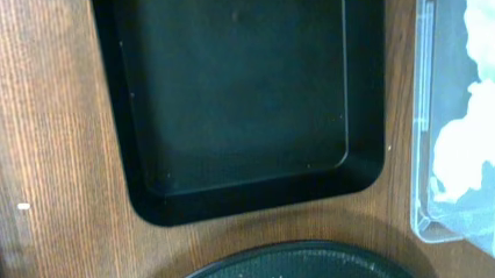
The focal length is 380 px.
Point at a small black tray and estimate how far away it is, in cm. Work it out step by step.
Location: (243, 44)
Opposite edges: (110, 94), (382, 92)
Size in the image = sqrt((382 - 110)^2 + (94 - 92)^2) = 272 px
True size: about 20.0 cm
Depth = focal length * true size / size in the image = 380 * 20.0 / 272 = 27.9 cm
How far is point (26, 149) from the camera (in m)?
0.260
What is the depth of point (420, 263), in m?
0.379
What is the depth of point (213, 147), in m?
0.292
